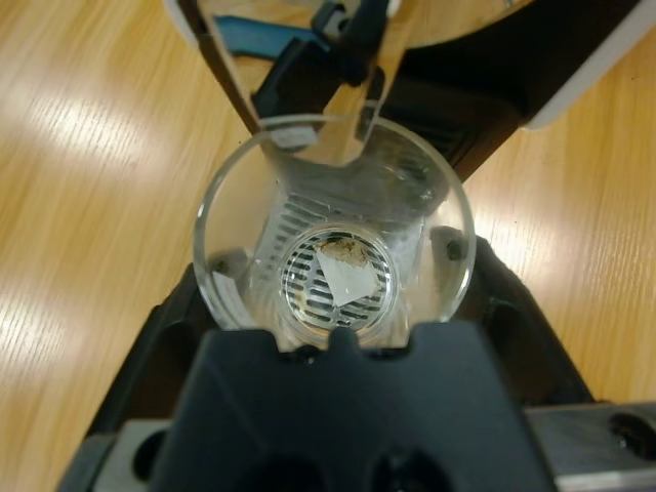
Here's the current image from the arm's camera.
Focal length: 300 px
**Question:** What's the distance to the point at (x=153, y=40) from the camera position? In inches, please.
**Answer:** About 9 in.

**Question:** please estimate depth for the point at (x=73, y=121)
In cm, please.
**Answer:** Roughly 21 cm.

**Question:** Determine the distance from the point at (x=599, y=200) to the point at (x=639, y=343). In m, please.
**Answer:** 0.09 m

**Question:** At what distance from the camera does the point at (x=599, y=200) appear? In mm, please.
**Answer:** The camera is 191 mm from the point at (x=599, y=200).

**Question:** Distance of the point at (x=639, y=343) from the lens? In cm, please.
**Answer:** 18 cm or so.

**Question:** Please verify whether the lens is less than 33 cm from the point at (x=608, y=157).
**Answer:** Yes.

